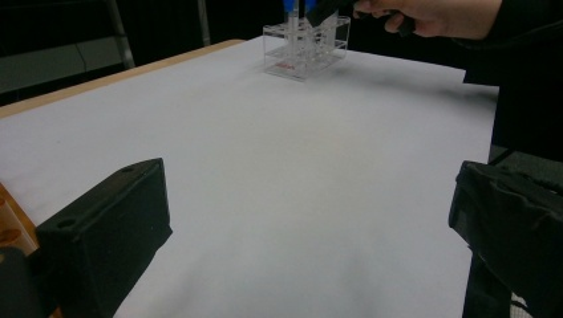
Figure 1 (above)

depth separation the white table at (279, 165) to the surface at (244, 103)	116 mm
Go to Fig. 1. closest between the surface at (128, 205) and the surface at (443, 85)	The surface at (128, 205)
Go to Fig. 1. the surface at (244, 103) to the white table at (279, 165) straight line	150 mm
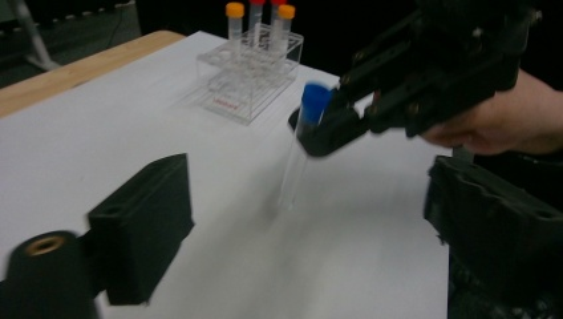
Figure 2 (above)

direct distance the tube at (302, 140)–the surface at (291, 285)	128 mm
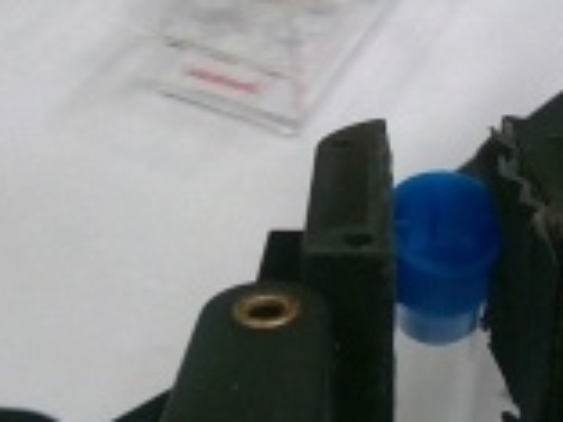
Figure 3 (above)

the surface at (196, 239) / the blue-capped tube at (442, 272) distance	225 mm
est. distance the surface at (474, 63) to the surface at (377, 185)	296 mm
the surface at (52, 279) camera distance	303 mm
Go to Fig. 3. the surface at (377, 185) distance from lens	89 mm
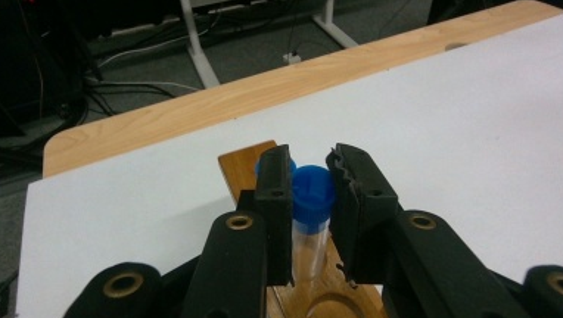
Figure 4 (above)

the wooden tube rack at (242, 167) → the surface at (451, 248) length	130 mm
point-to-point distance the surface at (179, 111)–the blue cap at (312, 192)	329 mm
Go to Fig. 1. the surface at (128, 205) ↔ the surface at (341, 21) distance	524 mm
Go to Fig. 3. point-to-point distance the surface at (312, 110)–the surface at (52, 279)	130 mm
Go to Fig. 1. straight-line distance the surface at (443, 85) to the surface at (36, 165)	535 mm
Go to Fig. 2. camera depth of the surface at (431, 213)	85 mm
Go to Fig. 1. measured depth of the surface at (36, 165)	277 mm
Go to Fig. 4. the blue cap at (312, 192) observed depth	93 mm
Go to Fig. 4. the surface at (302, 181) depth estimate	96 mm
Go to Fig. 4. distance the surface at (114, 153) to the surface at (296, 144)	195 mm
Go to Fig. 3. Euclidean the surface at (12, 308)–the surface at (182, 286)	61 mm
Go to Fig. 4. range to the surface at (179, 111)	387 mm
